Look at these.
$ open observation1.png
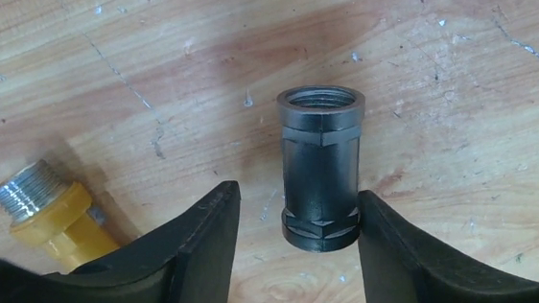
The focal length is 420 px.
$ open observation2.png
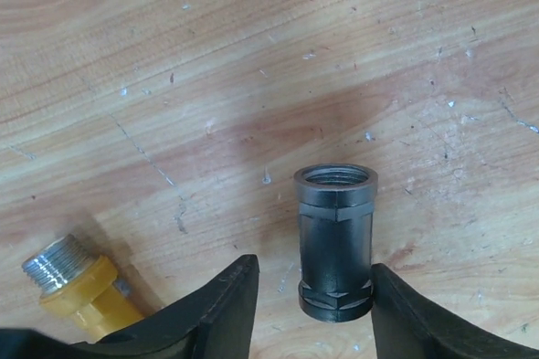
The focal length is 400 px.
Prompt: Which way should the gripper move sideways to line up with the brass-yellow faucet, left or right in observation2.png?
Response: Left

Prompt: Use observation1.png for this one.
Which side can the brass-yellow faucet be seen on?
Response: Left

